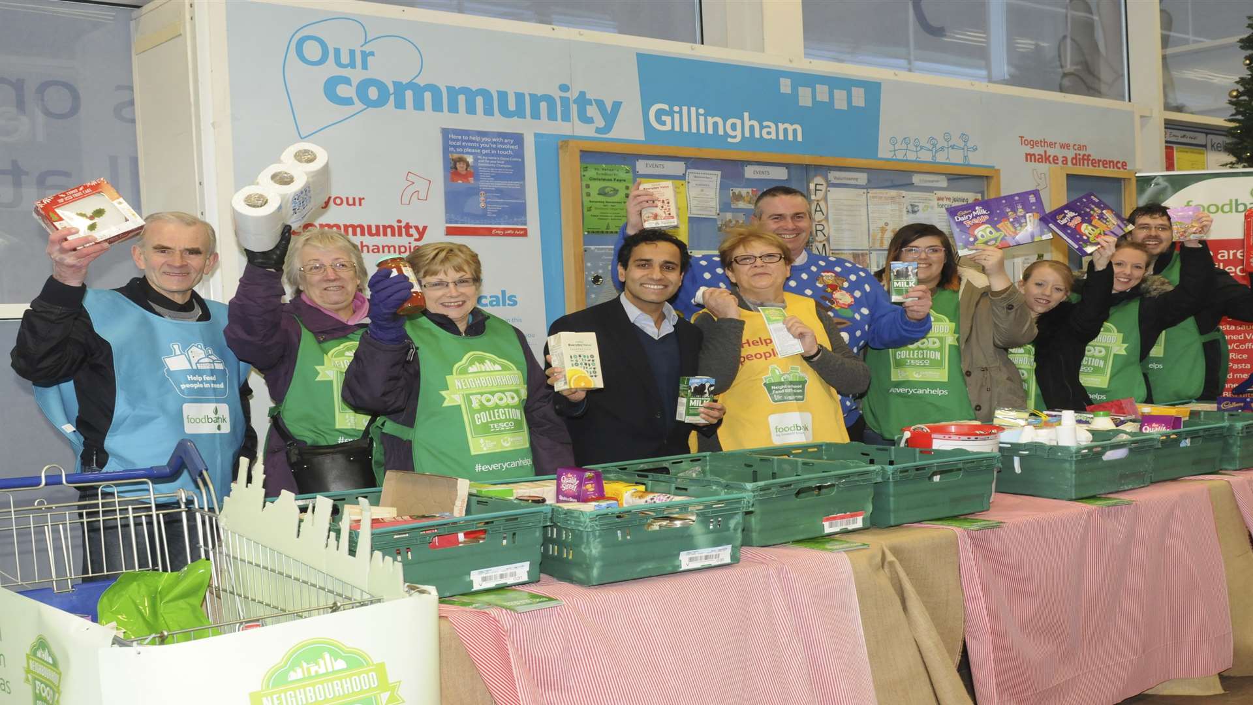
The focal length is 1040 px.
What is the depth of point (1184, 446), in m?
3.260
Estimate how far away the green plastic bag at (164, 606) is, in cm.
166.5
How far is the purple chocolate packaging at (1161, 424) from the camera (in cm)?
331.2
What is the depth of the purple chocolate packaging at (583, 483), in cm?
234.4
